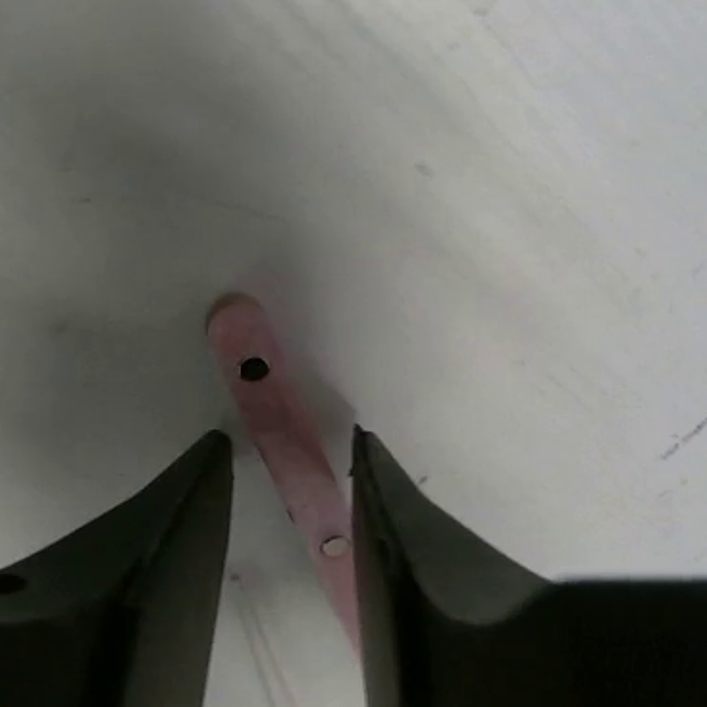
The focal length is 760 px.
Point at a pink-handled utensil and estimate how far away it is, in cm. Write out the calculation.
Location: (286, 447)
Edges: (272, 480), (327, 457)
Span in pixels = sqrt((327 - 272)^2 + (480 - 457)^2) = 60 px
Physical span: about 1.2 cm
Depth = focal length * physical span / span in pixels = 760 * 1.2 / 60 = 15.2 cm
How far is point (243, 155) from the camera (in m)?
0.12
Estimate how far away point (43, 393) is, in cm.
13.6
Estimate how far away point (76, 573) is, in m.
0.08
